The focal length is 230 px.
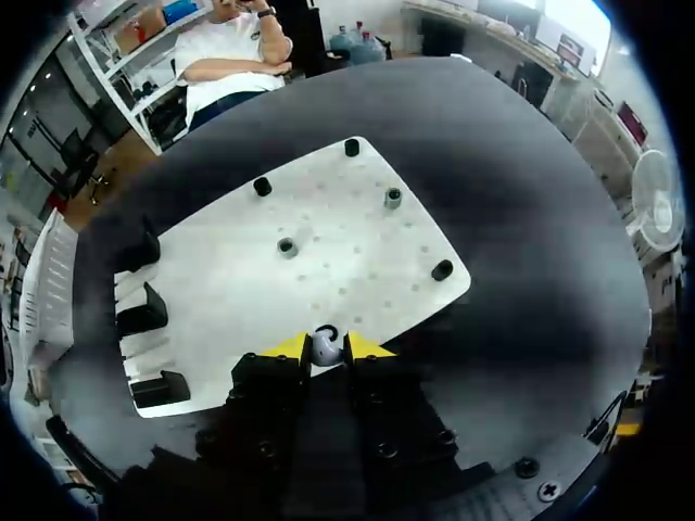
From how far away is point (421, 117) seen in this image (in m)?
0.208

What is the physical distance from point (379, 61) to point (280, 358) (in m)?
0.426

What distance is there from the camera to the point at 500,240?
0.483 ft

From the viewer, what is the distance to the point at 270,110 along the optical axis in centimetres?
23.8

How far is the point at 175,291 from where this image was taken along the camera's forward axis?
0.150 metres

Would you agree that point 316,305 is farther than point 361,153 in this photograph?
No

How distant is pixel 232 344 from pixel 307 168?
0.478 ft

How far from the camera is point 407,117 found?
20.8 cm

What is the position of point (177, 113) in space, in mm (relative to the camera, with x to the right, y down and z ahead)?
(-1197, -1066, 1201)

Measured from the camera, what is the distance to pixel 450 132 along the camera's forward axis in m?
0.196

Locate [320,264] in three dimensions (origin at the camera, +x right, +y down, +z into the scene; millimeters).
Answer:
(-9, 7, 148)

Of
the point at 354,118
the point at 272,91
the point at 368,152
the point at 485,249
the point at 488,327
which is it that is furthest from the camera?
the point at 272,91

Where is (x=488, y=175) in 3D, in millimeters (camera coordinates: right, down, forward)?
(143, -73, 172)

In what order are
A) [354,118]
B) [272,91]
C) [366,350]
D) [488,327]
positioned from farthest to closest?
[272,91]
[354,118]
[488,327]
[366,350]

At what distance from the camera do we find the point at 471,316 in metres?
0.130

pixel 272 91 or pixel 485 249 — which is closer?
pixel 485 249

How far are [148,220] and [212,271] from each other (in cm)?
7.5

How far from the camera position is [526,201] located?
6.23 inches

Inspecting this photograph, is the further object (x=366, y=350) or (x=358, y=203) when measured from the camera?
(x=358, y=203)

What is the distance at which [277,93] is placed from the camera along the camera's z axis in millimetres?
256

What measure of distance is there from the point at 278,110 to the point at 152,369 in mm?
303

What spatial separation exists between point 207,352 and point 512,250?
0.786 feet

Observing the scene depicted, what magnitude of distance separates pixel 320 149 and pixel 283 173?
40 mm
